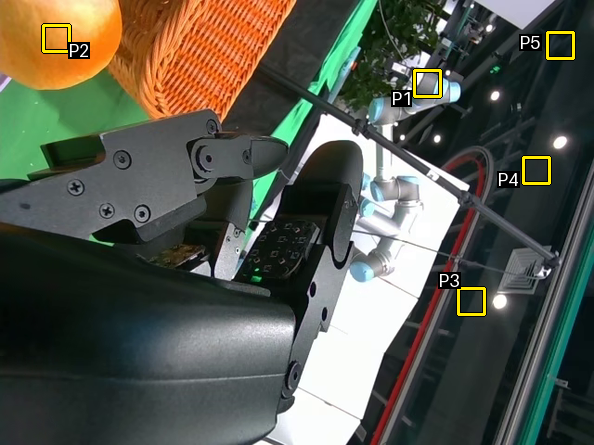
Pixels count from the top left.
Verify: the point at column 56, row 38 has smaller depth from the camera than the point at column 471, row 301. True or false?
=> True
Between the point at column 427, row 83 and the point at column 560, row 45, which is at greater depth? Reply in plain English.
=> The point at column 560, row 45 is further away.
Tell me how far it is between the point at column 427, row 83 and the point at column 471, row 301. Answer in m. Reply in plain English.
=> 2.99 metres
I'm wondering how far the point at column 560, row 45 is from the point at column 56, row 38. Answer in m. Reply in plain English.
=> Around 5.20 metres.
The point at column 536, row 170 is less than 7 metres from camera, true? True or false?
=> True
